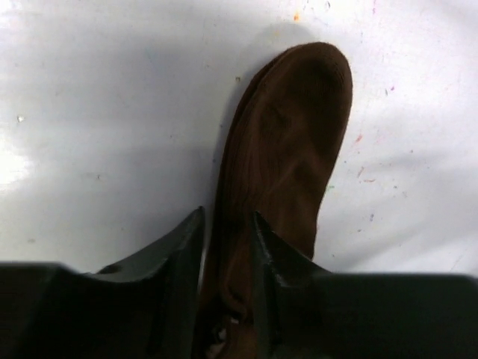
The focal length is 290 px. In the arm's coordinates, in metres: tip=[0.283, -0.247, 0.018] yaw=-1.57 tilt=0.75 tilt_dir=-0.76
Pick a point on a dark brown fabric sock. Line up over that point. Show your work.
Dark brown fabric sock: pixel (286, 136)
Where the gripper would land: (221, 212)
Offset right in the picture ≈ 0.041 m
Offset up in the picture ≈ 0.036 m
Picture right, in the arm's axes = (cos(yaw), sin(yaw)) = (cos(-1.57), sin(-1.57)) = (0.001, -1.000)
Picture up, in the arm's axes = (-sin(yaw), cos(yaw)) = (1.000, 0.001)
Move = offset right × picture right + offset up × picture up = 0.041 × (0.001, -1.000) + 0.036 × (1.000, 0.001) = (0.036, -0.041) m
Target = tip + move = (0.283, -0.247) + (0.036, -0.041) = (0.319, -0.288) m
Distance to move = √(0.036² + (-0.041)²) = 0.055 m
Lined up before moving (within 0.02 m)? 0.055 ≥ 0.02, so no
